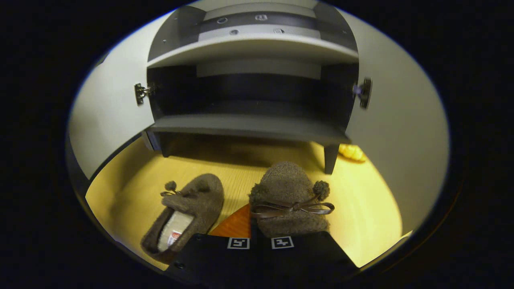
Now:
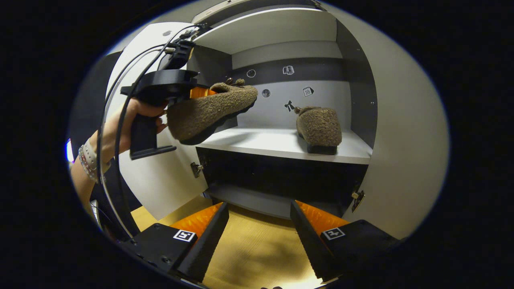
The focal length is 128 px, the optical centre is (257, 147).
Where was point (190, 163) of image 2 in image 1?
[135, 85]
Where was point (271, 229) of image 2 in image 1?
[244, 173]
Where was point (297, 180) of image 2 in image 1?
[267, 107]
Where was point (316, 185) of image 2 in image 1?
[292, 110]
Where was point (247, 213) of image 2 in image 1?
[206, 157]
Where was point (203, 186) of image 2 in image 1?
[147, 119]
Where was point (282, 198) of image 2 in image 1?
[254, 117]
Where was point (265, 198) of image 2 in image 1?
[231, 119]
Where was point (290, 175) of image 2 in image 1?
[258, 104]
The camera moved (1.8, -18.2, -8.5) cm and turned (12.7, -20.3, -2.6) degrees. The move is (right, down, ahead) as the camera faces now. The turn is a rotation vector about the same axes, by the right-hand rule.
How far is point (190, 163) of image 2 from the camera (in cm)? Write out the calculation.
In image 1: (135, 85)
Lens distortion: too large to triangulate
Depth: about 36.2 cm
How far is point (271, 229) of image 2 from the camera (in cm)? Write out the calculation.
In image 1: (244, 173)
Lens distortion: too large to triangulate
Depth: about 34.5 cm
